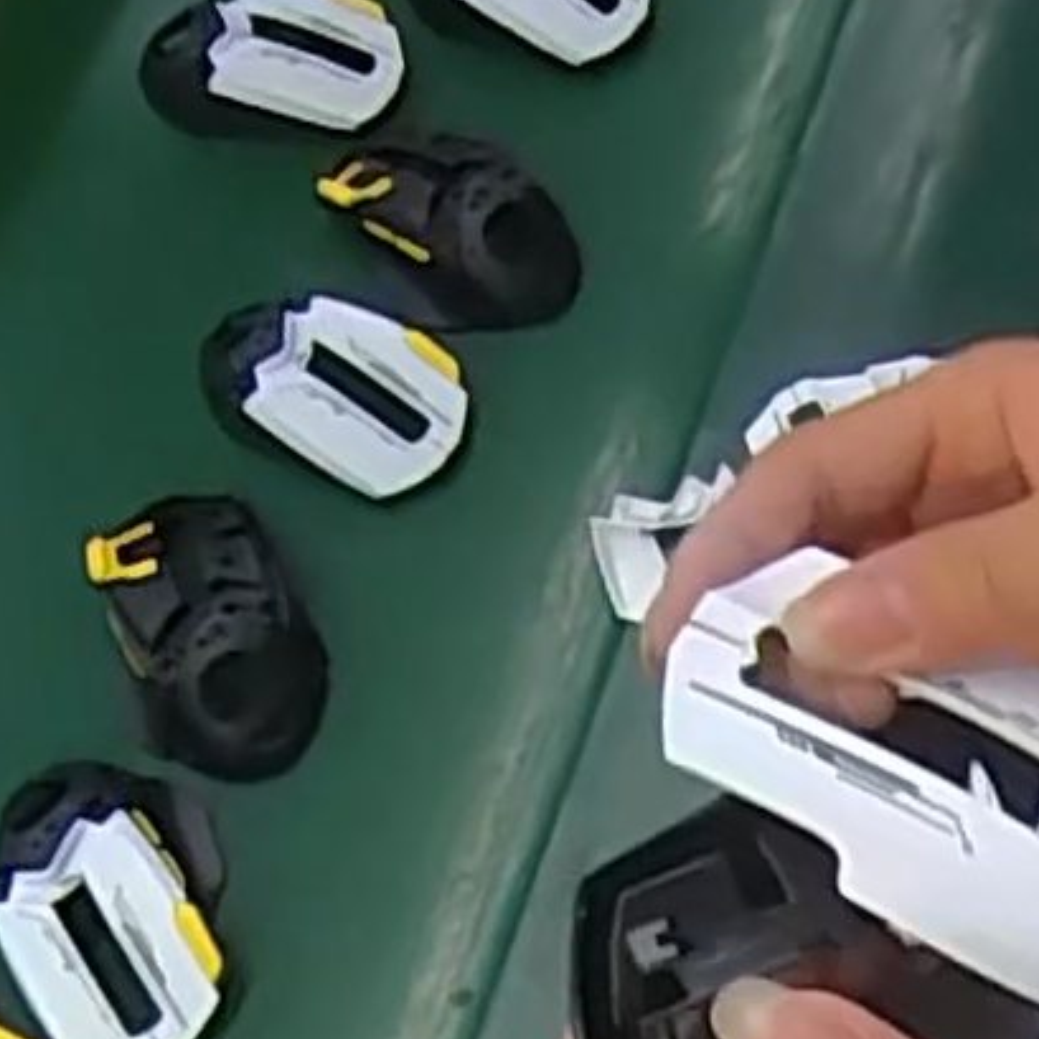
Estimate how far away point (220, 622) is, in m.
0.657
